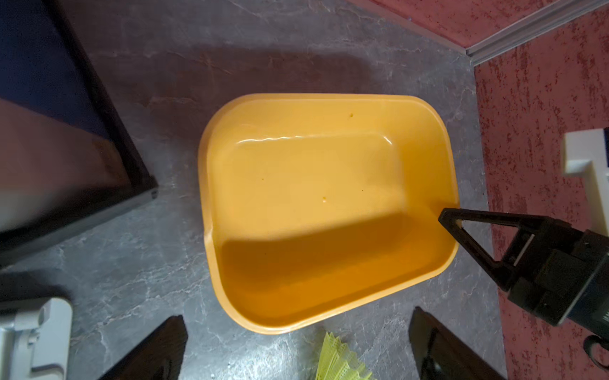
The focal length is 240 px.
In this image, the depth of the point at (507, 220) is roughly 8.3 in.
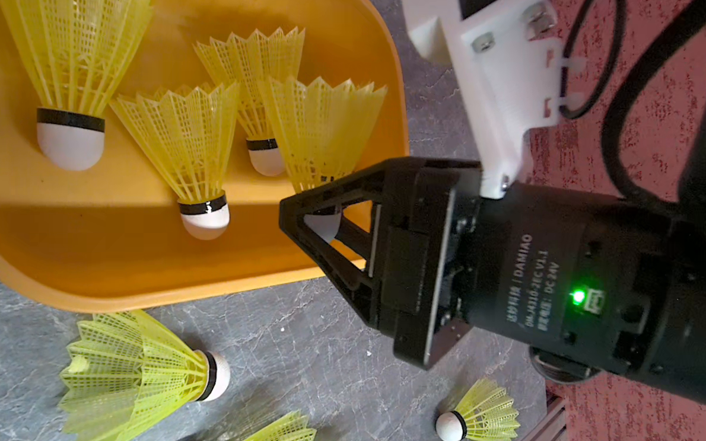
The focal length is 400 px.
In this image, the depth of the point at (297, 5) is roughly 10.3 in.
